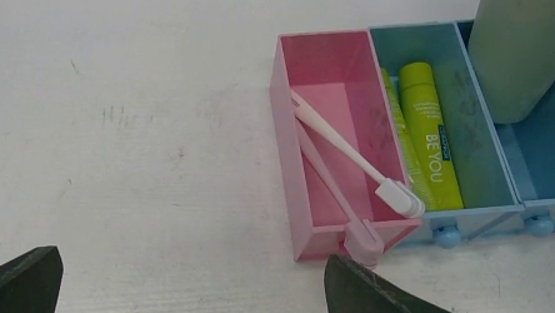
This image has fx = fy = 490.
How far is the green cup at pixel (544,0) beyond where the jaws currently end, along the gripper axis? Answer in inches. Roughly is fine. 9
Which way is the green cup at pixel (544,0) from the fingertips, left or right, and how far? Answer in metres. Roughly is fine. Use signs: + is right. 0.22
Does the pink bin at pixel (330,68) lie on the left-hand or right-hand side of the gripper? right
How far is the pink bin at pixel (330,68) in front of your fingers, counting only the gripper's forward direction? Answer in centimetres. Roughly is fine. 28
